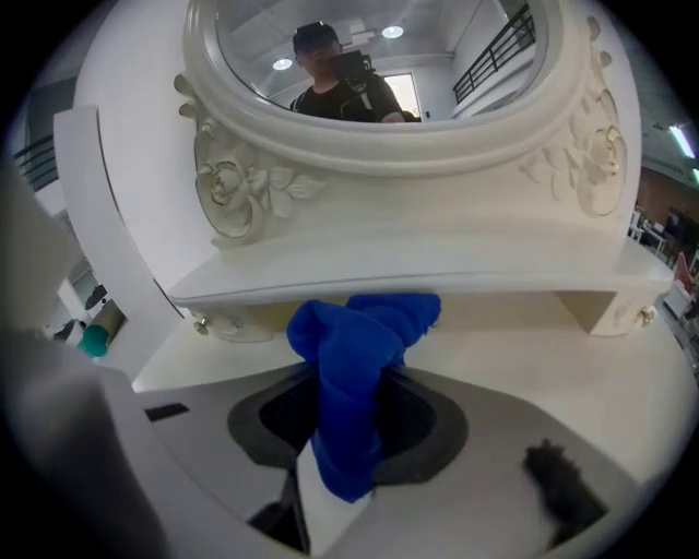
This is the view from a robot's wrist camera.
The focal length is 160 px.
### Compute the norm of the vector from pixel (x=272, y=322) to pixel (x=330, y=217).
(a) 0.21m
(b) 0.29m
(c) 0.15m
(c)

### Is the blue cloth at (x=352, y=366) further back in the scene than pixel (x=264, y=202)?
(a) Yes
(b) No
(b)

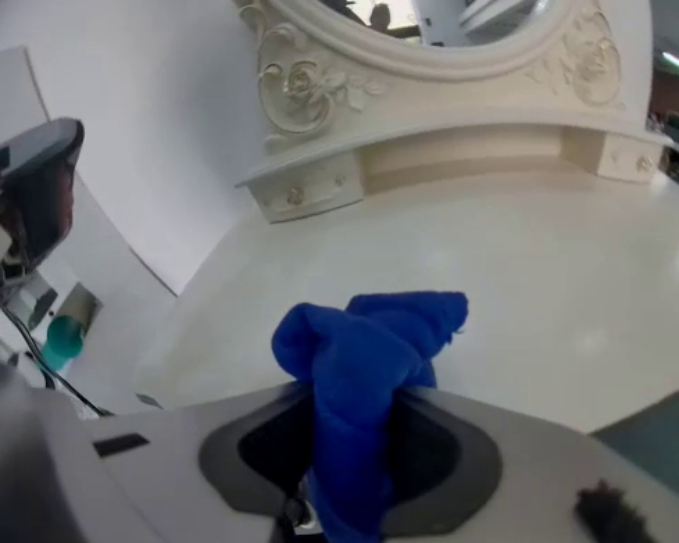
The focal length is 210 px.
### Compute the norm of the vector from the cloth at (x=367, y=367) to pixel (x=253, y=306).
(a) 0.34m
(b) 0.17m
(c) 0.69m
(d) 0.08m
(b)

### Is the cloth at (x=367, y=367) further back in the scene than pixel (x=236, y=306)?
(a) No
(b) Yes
(a)

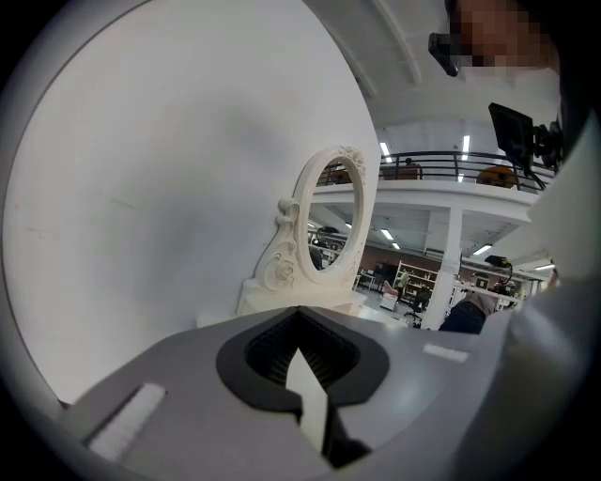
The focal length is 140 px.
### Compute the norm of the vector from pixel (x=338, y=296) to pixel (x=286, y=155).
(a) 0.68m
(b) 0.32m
(a)

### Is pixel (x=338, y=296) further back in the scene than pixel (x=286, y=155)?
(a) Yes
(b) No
(a)

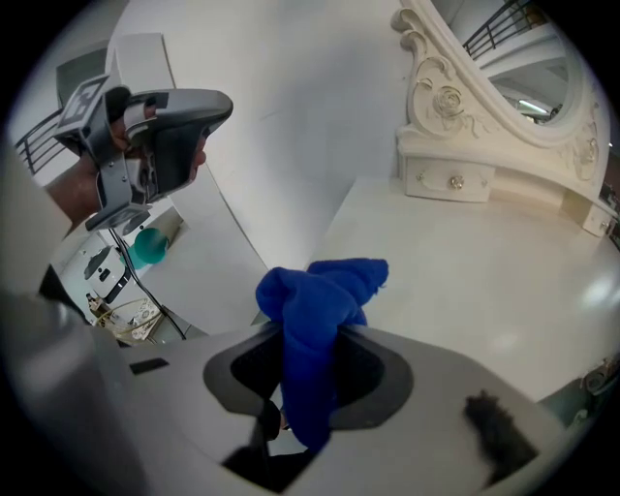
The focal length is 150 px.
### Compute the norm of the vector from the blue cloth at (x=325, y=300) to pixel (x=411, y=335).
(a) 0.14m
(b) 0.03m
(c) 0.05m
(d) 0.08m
(d)

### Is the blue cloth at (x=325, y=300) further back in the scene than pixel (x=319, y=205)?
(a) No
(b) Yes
(a)

